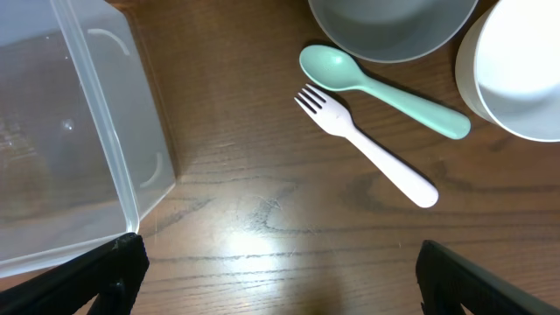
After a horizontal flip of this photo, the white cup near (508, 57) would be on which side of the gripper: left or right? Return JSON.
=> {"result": "left"}
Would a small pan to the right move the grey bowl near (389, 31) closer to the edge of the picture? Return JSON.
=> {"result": "no"}
